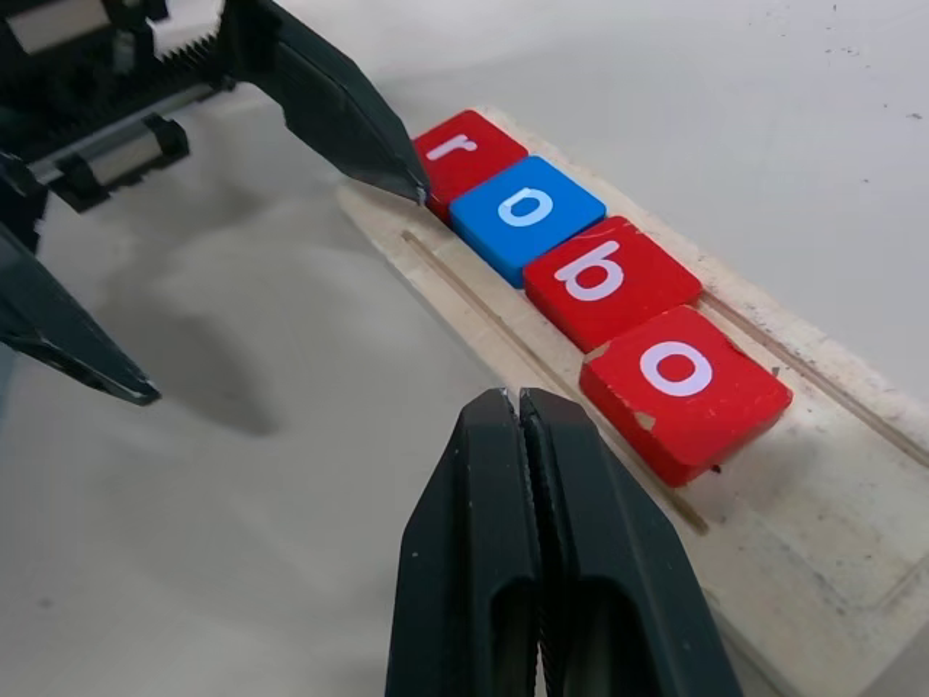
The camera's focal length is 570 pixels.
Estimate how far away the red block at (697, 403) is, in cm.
10.8
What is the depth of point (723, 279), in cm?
13.4
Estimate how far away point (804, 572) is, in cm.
9.7
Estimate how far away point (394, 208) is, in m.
0.17
